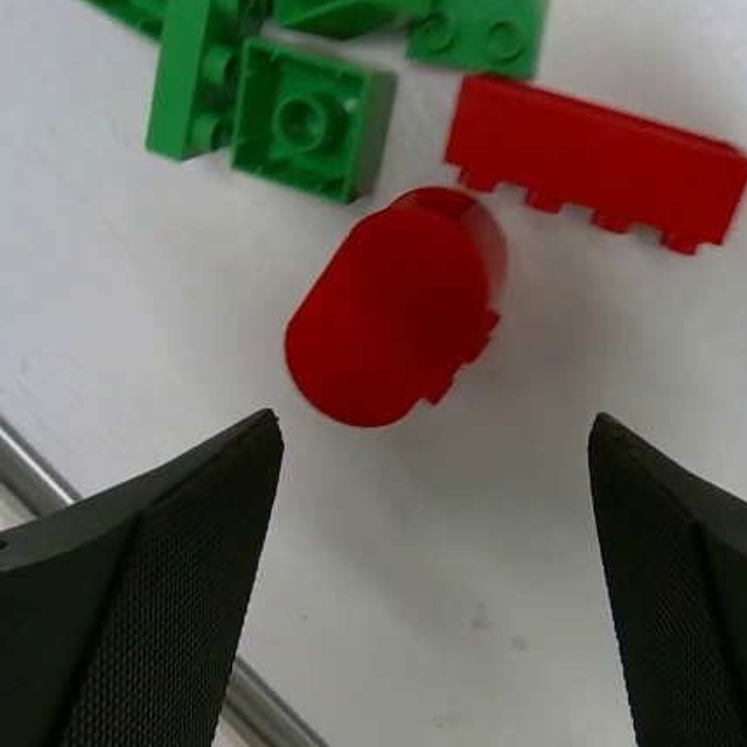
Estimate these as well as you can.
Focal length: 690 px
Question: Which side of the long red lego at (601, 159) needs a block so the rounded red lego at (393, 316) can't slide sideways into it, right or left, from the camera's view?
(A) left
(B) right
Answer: (A) left

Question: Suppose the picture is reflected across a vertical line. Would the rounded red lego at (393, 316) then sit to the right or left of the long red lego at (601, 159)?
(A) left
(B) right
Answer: (B) right

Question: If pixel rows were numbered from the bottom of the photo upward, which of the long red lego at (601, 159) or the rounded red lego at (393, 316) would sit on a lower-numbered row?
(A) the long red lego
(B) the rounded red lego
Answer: (B) the rounded red lego

